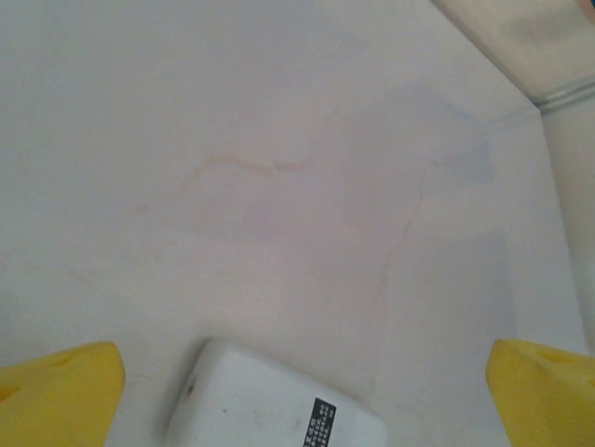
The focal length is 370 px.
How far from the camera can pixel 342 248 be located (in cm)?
25.6

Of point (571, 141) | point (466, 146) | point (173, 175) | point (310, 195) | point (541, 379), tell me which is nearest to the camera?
point (541, 379)

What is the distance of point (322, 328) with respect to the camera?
229 mm

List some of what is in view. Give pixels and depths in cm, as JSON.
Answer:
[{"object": "remote control", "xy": [251, 400], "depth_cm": 16.9}]

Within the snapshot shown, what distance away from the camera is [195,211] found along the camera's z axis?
7.41 inches

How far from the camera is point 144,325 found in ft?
0.53

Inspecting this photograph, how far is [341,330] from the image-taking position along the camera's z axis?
0.786ft

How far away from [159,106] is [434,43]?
385 millimetres

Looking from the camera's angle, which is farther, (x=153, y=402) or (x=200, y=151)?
(x=200, y=151)

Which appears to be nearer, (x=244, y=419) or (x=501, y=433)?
(x=244, y=419)

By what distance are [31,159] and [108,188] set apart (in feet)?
0.10

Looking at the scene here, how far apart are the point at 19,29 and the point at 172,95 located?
66 mm

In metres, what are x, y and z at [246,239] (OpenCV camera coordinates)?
(-0.029, 0.009, 0.205)

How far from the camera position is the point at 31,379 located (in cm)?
7.2

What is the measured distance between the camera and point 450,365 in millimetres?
317

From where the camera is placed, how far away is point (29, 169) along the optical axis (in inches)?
5.69

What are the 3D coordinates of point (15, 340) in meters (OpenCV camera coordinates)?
(-0.103, 0.042, 0.131)

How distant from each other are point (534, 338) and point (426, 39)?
0.39 meters
